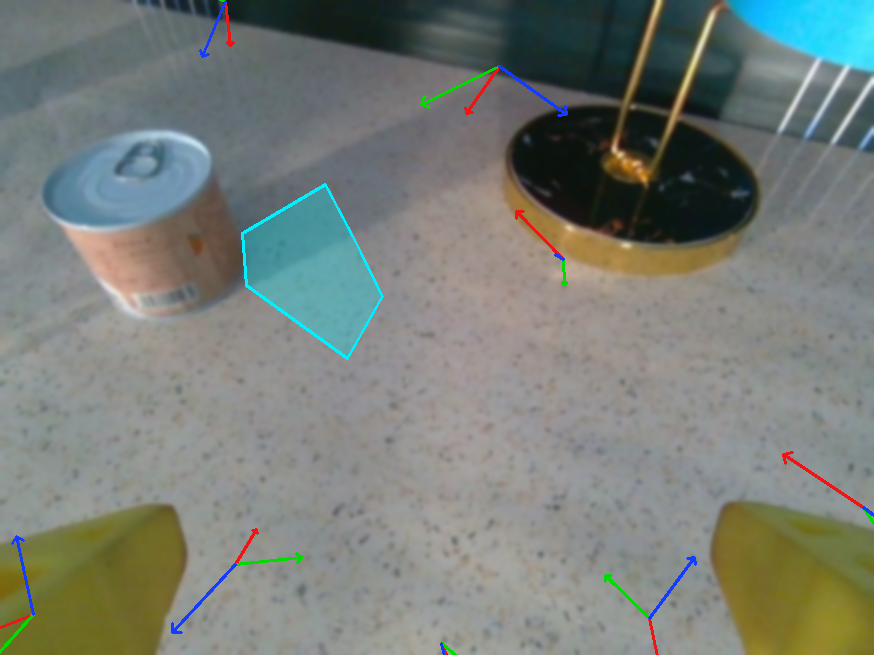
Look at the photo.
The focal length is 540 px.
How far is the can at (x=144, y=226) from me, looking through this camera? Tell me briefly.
Somewhere near 22.9 centimetres.

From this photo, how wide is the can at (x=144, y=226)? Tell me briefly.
Approximately 7.0 centimetres.

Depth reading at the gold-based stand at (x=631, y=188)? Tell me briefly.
The camera is 31.9 centimetres from the gold-based stand at (x=631, y=188).

